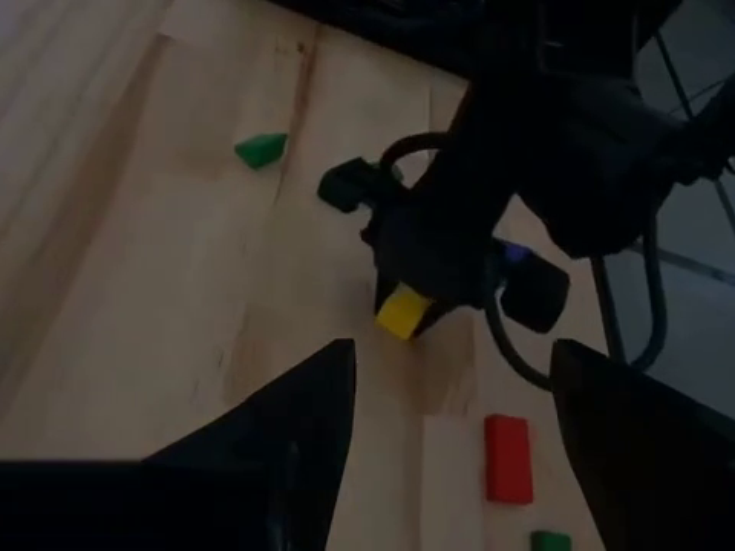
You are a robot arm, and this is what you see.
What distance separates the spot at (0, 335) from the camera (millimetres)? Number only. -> 309
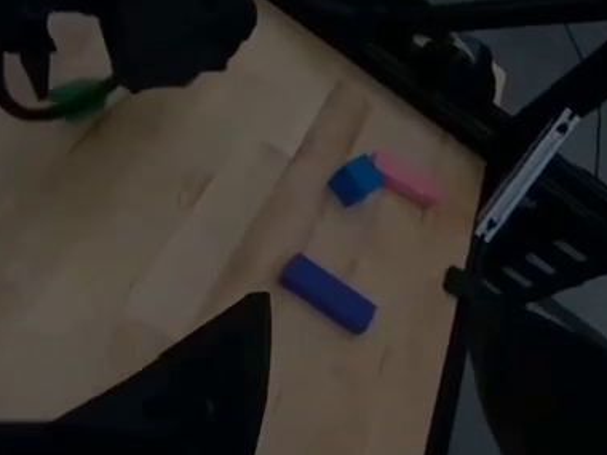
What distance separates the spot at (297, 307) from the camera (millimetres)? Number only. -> 391
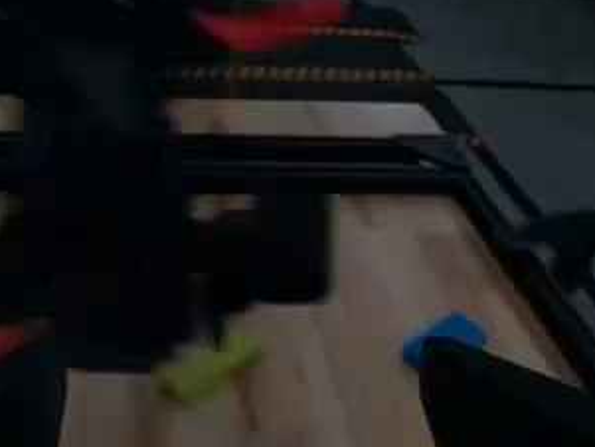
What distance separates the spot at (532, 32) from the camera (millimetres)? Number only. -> 3746
